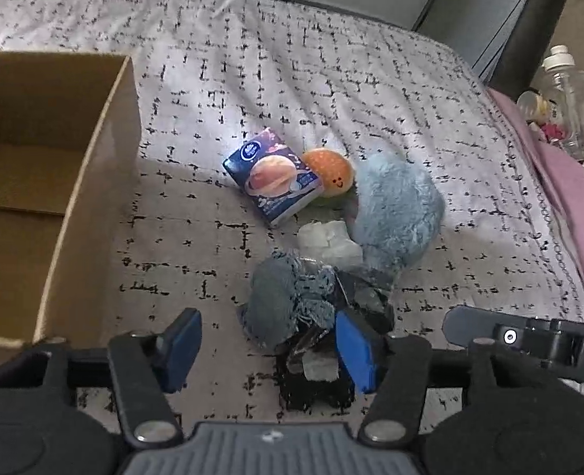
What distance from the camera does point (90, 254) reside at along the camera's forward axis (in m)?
0.180

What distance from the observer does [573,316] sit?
351 millimetres

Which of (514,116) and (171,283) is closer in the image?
(171,283)

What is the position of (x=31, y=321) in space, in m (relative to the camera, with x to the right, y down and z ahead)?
(-0.163, 0.055, 0.205)

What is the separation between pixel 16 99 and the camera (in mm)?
228

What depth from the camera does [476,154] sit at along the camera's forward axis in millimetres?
441

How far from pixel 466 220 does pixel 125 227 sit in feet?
1.078

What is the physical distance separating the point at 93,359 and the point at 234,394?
16.2 centimetres

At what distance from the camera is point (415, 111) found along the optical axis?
1.492 feet

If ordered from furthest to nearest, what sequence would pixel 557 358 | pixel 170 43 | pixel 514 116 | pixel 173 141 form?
pixel 514 116 > pixel 170 43 > pixel 173 141 > pixel 557 358

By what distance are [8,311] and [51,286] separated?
11.5 cm

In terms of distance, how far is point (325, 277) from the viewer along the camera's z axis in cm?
23.8

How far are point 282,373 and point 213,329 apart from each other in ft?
0.174

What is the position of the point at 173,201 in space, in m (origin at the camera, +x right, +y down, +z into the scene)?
(-0.089, -0.027, 0.285)

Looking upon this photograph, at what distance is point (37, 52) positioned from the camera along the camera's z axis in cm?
20.4

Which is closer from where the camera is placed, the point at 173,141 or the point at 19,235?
the point at 19,235

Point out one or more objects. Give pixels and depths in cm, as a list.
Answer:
- small orange plush (332,174): 32.3 cm
- cardboard box (86,208): 17.0 cm
- white crumpled wad (329,240): 27.7 cm
- fluffy blue plush (398,214): 27.7 cm
- glossy tissue pack (274,182): 29.5 cm
- quilted bedspread (329,82): 43.9 cm

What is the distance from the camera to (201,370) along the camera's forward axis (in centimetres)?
23.1
